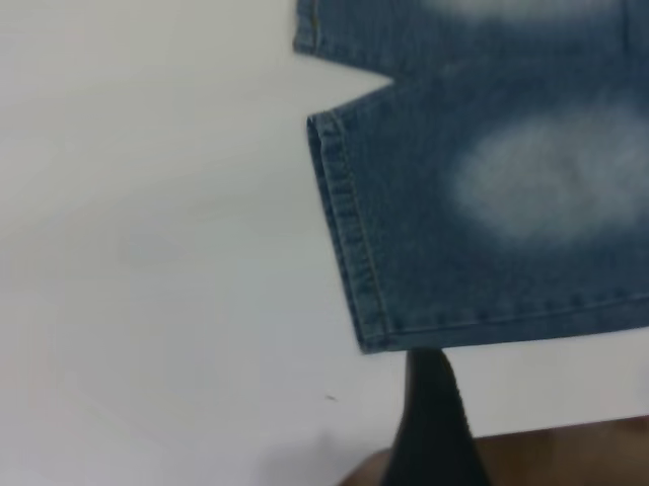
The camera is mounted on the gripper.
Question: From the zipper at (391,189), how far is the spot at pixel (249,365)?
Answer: This photo doesn't show any zipper.

Question: How far is the spot at pixel (224,254) from me, looking through this camera?
Answer: Maybe 44.4 cm.

Question: Looking at this photo, what's the depth of the spot at pixel (60,136)?
Answer: Approximately 46.6 cm.

